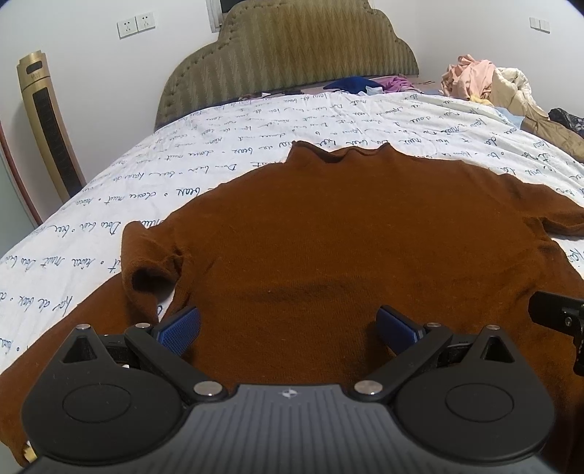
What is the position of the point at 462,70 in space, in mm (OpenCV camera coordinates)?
(735, -720, 811)

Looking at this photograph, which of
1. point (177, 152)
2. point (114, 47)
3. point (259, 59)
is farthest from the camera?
point (259, 59)

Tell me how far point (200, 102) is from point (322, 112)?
798mm

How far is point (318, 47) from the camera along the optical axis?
1250 millimetres

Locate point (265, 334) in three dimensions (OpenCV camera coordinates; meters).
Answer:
(-0.014, 0.057, 0.159)

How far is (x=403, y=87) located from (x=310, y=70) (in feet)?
1.842

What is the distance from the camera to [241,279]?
19.3cm

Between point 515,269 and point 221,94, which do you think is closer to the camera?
point 515,269

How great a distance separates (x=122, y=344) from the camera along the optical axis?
0.261 feet

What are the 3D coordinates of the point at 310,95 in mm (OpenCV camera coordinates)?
(57, -393, 666)

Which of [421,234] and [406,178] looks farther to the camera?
[406,178]

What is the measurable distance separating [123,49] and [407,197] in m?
1.268

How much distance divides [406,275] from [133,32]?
4.422 ft

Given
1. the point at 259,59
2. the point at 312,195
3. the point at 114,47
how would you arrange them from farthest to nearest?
the point at 259,59
the point at 114,47
the point at 312,195

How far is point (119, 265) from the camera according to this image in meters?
0.234

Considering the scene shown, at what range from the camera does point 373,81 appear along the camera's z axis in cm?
109.3

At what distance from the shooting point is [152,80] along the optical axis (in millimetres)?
952

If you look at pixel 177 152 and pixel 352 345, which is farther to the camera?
pixel 177 152

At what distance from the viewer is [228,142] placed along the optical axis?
467mm

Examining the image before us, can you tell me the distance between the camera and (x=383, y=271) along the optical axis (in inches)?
7.37

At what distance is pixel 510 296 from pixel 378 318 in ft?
0.374

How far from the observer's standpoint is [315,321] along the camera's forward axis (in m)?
0.163

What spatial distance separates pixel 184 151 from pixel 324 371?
456mm
